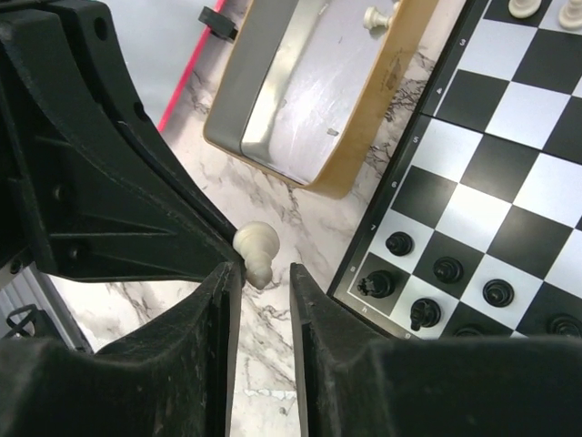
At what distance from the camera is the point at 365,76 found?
0.296 metres

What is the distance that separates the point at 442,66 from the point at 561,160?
9.0cm

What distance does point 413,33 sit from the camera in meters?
0.264

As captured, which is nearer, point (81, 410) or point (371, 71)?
point (81, 410)

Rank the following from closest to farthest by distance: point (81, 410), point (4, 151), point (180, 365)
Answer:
point (81, 410) → point (180, 365) → point (4, 151)

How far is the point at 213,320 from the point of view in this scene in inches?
3.81

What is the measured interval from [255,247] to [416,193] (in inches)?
5.41

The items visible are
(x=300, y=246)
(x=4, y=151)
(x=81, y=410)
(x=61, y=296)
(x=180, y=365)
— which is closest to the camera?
(x=81, y=410)

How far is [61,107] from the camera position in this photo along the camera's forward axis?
0.403ft

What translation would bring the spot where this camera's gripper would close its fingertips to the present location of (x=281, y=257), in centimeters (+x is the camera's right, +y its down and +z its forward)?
(0.2, 1.2, 17.6)

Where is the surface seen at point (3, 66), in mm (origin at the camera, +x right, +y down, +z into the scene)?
(-85, -45, 113)

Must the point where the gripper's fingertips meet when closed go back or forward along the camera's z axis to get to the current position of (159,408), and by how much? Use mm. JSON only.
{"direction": "back", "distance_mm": 94}

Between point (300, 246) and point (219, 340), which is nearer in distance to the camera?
point (219, 340)

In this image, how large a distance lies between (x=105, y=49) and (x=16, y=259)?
8.8 centimetres

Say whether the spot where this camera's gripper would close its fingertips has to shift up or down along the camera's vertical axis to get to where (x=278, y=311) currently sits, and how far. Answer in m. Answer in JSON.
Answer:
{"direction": "down", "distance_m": 0.056}

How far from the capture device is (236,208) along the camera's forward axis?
1.154 feet

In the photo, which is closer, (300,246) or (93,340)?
(300,246)

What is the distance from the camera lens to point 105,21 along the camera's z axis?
0.469ft

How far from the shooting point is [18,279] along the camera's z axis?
21.40 inches

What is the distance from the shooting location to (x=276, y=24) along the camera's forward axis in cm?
32.7

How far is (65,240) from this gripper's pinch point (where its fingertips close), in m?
0.082

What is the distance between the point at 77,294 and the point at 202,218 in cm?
39.1

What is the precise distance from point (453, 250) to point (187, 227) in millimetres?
165

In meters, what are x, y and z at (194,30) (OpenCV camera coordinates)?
(-0.088, -0.171, 0.355)

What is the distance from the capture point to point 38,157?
13.4cm

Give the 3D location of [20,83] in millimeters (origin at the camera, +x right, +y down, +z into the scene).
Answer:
(-84, -42, 119)

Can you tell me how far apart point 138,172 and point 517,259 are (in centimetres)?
20.4
